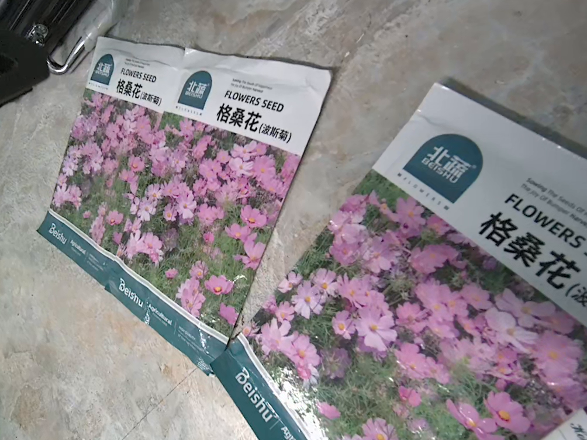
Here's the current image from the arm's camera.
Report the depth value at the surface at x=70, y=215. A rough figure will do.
about 12in

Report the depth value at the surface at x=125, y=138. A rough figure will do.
about 11in

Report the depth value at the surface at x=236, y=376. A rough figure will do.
about 8in

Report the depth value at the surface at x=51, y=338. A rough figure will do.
about 11in

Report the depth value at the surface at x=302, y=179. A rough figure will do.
about 9in

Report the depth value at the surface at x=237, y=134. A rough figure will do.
about 9in

